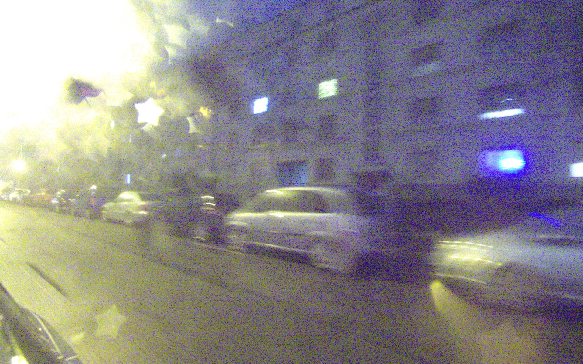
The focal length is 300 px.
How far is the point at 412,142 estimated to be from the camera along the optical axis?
17.7m

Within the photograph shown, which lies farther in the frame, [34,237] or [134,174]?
[134,174]

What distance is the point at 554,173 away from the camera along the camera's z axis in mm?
13563

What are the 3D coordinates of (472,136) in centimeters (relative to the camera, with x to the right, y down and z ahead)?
(961, -226, 1571)

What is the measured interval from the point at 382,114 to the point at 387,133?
1338 mm

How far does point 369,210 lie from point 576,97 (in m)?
14.2

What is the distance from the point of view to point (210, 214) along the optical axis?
8505 mm

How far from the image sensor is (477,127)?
15.6 meters

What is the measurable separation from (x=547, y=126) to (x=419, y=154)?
5747 mm

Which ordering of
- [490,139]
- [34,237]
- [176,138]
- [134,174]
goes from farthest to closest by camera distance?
[134,174] > [176,138] > [490,139] > [34,237]

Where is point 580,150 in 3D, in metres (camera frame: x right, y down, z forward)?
(12.75, -1.27, 13.16)

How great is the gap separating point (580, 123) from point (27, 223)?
78.4 ft

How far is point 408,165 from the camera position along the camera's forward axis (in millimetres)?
17835

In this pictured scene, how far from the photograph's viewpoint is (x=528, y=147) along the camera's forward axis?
14197mm

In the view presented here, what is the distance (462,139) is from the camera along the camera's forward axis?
15977mm

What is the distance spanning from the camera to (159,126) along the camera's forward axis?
3886 centimetres

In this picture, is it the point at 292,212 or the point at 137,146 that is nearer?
the point at 292,212

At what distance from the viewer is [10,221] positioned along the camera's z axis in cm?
1389

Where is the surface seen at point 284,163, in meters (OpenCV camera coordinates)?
(-0.21, -1.35, 24.81)

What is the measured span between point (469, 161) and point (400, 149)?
373 cm

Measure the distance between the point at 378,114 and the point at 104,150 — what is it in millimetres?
48677

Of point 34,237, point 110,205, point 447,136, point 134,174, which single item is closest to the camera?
point 34,237

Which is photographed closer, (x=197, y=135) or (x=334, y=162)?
(x=334, y=162)
